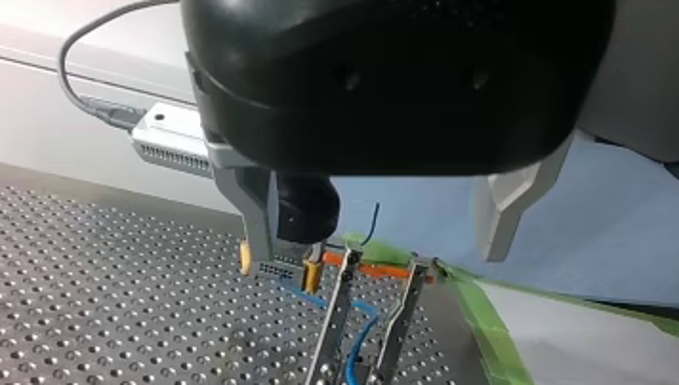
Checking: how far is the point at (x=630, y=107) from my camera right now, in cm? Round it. About 114 centimeters.
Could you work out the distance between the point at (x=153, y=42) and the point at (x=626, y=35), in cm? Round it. About 93 centimeters.
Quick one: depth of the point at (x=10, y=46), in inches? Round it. About 41 inches.
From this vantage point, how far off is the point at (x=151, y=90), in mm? About 1080 millimeters.
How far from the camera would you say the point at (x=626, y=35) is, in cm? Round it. About 112 centimeters.
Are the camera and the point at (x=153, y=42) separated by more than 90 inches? No.
